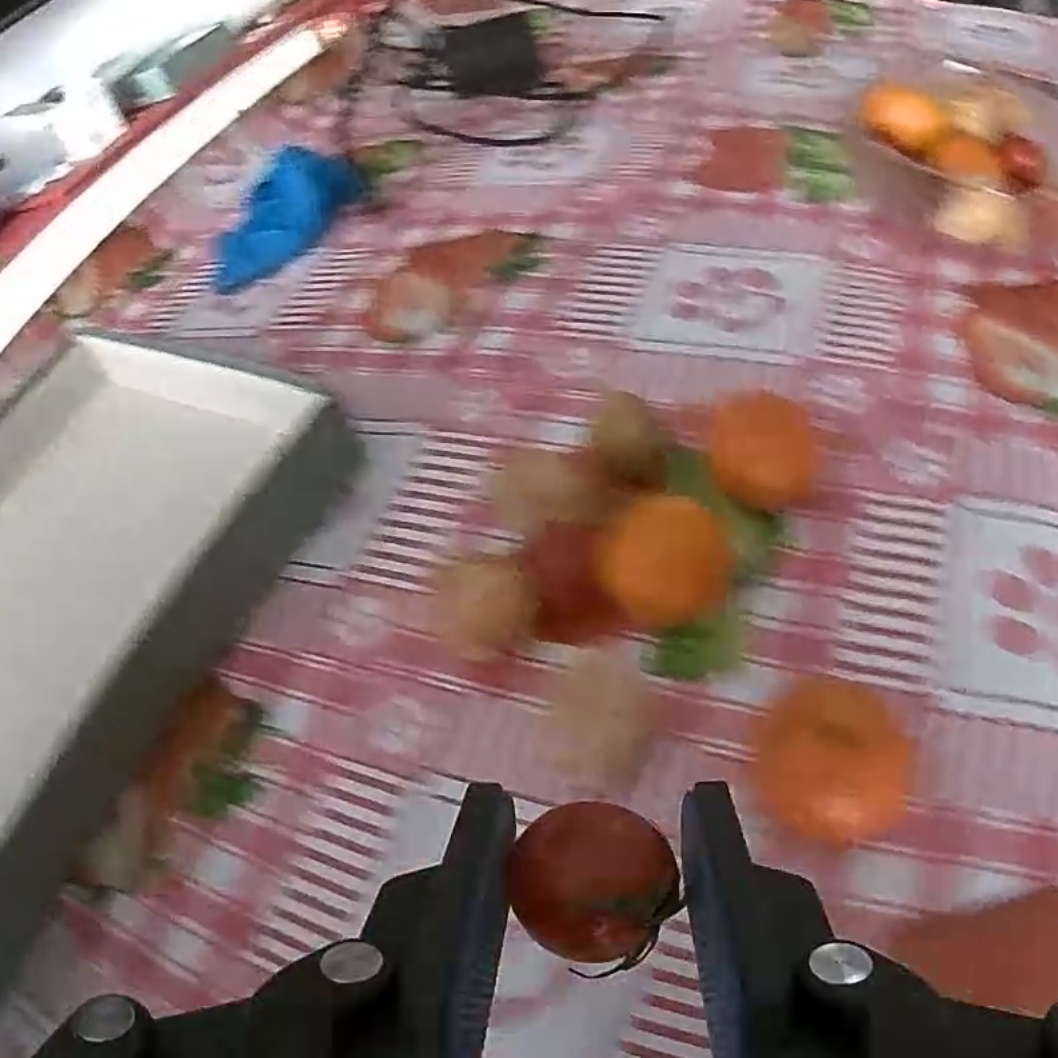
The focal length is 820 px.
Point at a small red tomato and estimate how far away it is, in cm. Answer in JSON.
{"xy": [593, 878], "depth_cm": 10.5}
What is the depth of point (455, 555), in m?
0.257
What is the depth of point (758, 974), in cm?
7.5
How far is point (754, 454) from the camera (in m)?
0.226
